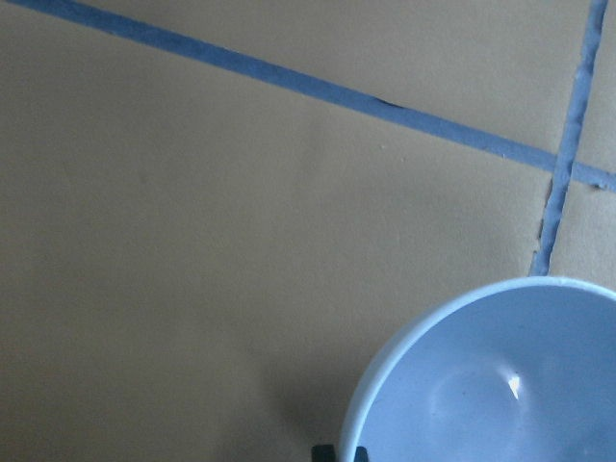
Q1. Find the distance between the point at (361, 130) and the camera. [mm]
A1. ~216 mm

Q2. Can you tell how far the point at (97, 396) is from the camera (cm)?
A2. ~19.5 cm

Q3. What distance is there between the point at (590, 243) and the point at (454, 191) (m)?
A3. ~0.077 m

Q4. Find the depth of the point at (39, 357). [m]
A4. ~0.194 m

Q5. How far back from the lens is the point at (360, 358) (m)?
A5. ~0.210 m

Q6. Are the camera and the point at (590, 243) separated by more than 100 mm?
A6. yes

